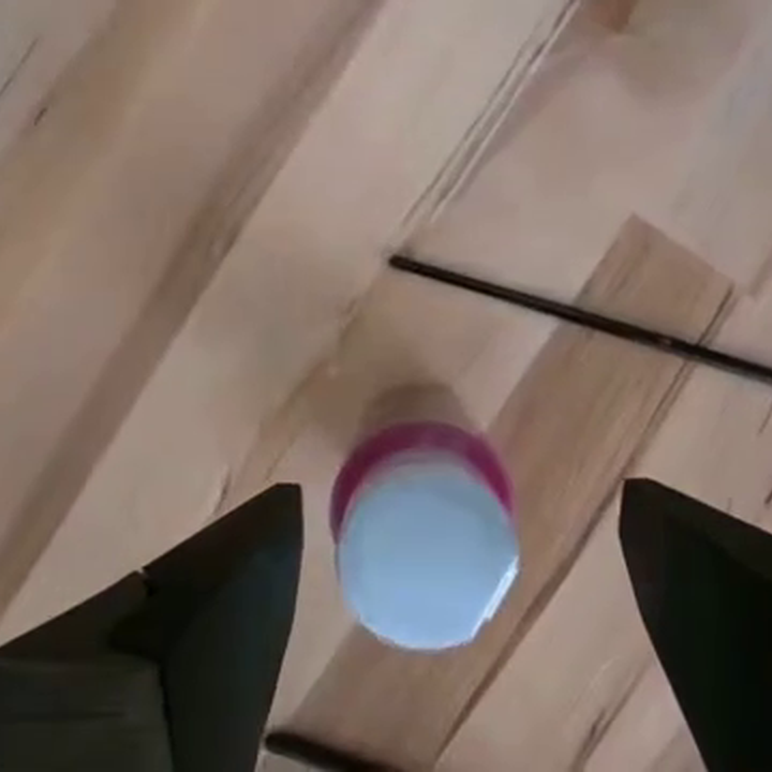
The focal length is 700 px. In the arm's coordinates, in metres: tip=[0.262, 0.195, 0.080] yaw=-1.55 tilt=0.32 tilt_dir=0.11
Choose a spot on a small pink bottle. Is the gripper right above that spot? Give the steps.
Small pink bottle: at (425, 535)
Going straight down, the gripper lands at: (474, 496)
Error right in the picture ≈ -0.008 m
Error up in the picture ≈ -0.007 m
Picture right, in the arm's axes = (cos(yaw), sin(yaw)) = (cos(-1.55), sin(-1.55)) = (0.021, -1.000)
Picture up, in the arm's axes = (-sin(yaw), cos(yaw)) = (1.000, 0.021)
Move = error right · picture right + error up · picture up = -0.008 · (0.021, -1.000) + (-0.007) · (1.000, 0.021) = (-0.007, 0.008) m
Goal = tip + move = (0.262, 0.195) + (-0.007, 0.008) = (0.255, 0.203) m
Length of the move = √((-0.007)² + 0.008²) = 0.011 m
Lined up (within 0.02 m)? 0.011 < 0.02, so yes
